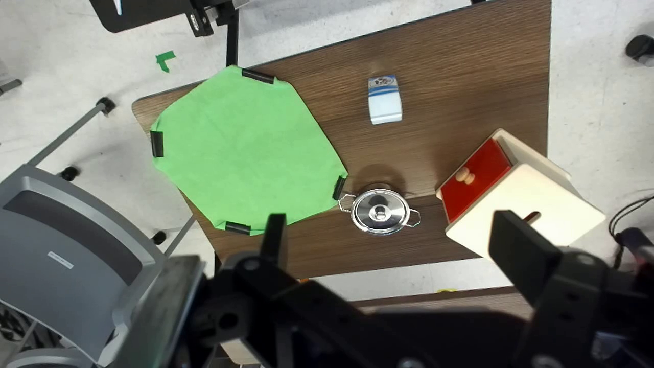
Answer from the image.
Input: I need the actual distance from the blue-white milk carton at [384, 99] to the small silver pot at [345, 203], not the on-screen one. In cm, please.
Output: 24.9 cm
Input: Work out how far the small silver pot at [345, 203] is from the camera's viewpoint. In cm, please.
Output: 68.5 cm
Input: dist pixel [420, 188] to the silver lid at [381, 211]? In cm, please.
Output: 7.9 cm
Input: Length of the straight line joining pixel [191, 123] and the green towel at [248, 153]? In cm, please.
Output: 10.4 cm
